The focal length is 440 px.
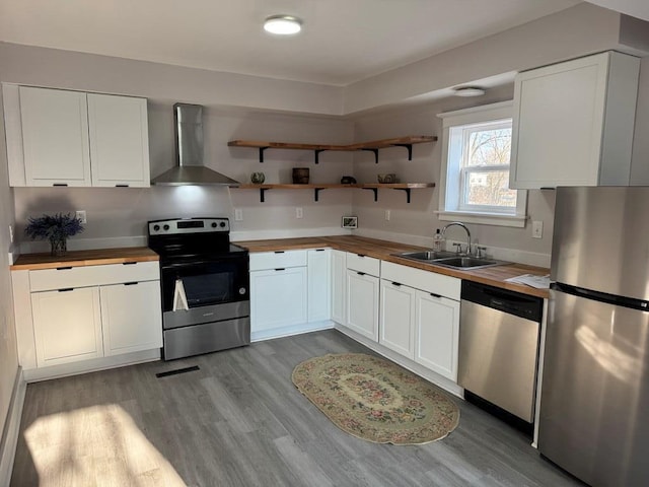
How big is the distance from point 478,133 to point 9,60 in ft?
11.4

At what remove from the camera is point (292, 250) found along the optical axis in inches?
158

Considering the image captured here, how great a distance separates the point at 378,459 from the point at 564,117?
84.2 inches

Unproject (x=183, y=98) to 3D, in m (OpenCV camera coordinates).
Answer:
(-1.18, -1.21, 3.70)

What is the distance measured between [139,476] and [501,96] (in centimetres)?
329

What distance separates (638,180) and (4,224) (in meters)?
3.86

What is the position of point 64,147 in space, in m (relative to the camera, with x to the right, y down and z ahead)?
(-1.93, -0.71, 3.28)

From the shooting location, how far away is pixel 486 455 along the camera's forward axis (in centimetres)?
239

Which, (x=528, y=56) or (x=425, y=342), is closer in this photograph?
(x=528, y=56)

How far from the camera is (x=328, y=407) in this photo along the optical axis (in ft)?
9.39

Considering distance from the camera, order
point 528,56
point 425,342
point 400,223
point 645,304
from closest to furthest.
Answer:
1. point 645,304
2. point 528,56
3. point 425,342
4. point 400,223

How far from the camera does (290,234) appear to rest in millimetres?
4680

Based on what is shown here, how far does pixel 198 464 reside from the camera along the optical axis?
2301 millimetres

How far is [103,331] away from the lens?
3.33m

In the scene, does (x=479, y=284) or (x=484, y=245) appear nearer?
(x=479, y=284)

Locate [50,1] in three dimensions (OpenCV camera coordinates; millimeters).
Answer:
(-1481, -1306, 2387)

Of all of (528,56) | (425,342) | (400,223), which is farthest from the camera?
(400,223)

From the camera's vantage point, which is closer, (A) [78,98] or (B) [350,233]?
(A) [78,98]

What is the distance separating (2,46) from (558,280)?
3.82m

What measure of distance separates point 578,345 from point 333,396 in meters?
1.55

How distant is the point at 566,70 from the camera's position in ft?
8.08

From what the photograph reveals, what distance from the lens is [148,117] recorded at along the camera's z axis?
12.6 ft

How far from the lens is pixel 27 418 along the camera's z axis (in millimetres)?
2703
